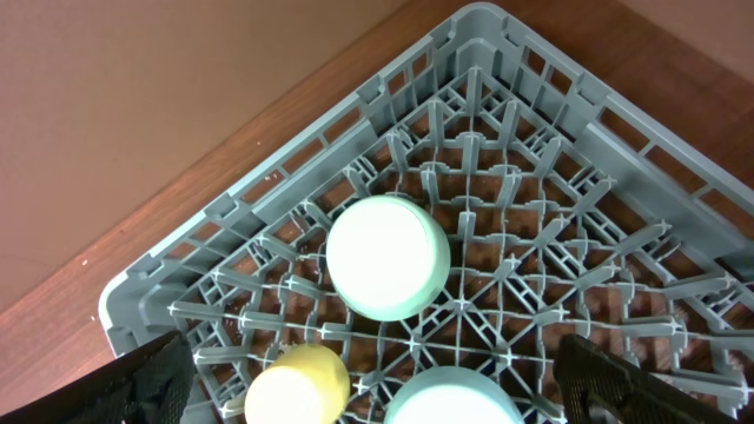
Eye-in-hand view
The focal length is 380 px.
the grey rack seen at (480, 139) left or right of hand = Right
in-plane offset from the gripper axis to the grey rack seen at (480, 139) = Right: 11.2 centimetres, down: 3.0 centimetres
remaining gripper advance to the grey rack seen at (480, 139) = 33.5 centimetres
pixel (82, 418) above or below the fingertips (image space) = Below
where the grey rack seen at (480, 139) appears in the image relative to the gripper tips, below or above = Above
